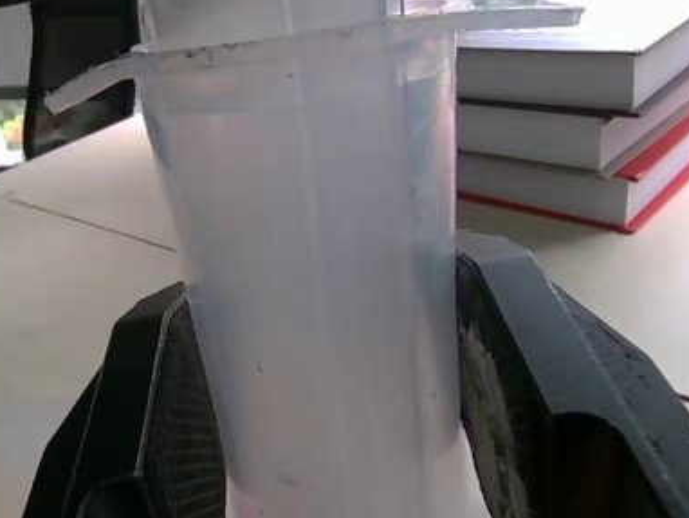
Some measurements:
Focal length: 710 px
The distance between the lens and the surface at (680, 239) is 42.9 cm.
The distance from the camera to the surface at (208, 387) comes out to 9.0 cm.
The picture puts the surface at (513, 259) at a depth of 8.4 cm.
